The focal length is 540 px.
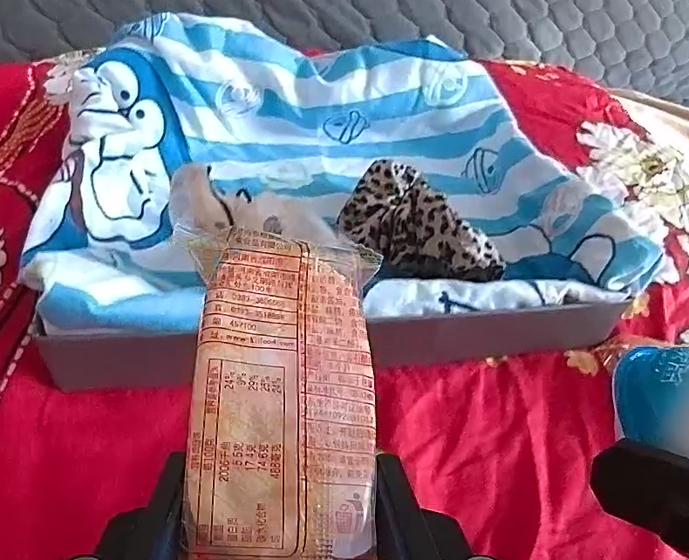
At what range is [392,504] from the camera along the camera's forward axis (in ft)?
0.30

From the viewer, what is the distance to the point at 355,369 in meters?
0.11

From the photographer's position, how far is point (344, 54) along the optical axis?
0.36 metres

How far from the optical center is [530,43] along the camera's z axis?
2.151ft

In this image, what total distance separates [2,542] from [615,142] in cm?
53.3

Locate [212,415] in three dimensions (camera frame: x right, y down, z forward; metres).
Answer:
(-0.024, 0.025, 0.096)

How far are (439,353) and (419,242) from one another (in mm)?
54

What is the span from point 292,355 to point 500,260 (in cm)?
17.1

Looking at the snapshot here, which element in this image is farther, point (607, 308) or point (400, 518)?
point (607, 308)

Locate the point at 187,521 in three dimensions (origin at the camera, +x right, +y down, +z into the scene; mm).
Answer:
(-27, 42, 84)

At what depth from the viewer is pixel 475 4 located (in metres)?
0.60

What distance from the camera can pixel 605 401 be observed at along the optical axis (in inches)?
9.63

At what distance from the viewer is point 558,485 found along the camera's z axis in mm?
211

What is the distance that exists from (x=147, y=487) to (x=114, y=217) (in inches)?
6.21

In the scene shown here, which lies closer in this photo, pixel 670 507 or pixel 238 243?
pixel 670 507

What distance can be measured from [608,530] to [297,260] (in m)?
0.18

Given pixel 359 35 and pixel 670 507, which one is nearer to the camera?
pixel 670 507

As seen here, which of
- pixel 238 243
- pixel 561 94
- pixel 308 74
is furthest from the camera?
pixel 561 94

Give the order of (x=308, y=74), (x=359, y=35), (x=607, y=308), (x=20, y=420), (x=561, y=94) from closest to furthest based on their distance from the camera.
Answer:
1. (x=20, y=420)
2. (x=607, y=308)
3. (x=308, y=74)
4. (x=561, y=94)
5. (x=359, y=35)

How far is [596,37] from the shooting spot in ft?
2.20

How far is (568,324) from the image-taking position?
0.831ft

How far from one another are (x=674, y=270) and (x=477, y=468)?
0.729 ft

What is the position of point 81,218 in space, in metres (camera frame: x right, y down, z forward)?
(-0.131, -0.033, 0.249)
